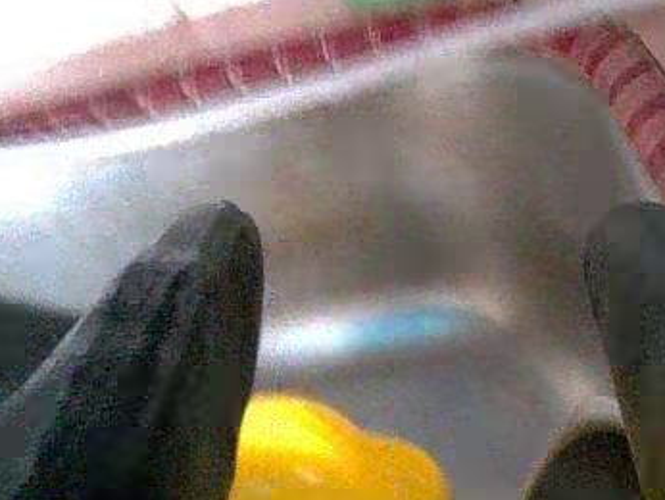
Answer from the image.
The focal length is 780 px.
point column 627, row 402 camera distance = 8.6 cm.
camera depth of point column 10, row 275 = 35.5 cm.
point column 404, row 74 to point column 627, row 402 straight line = 20.6 cm.
